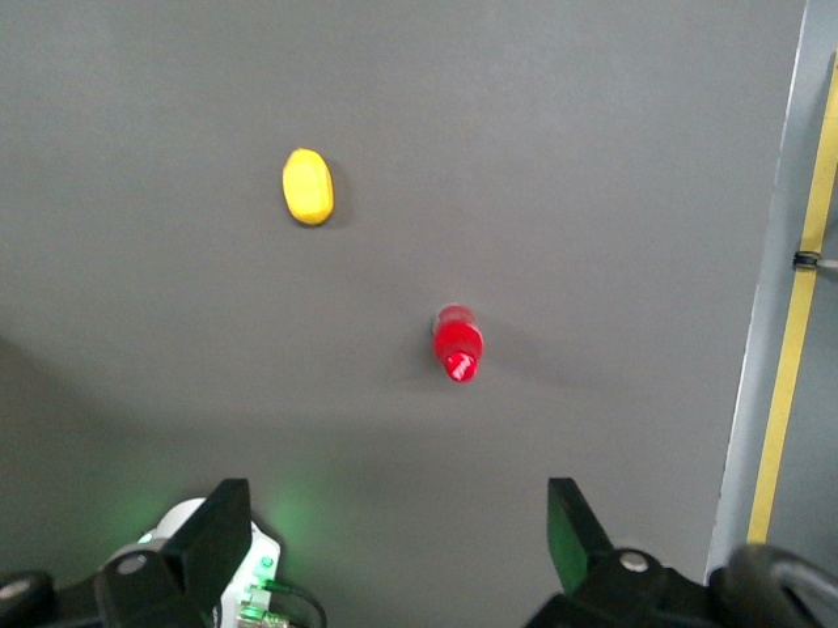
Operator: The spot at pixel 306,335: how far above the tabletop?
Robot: About 0 mm
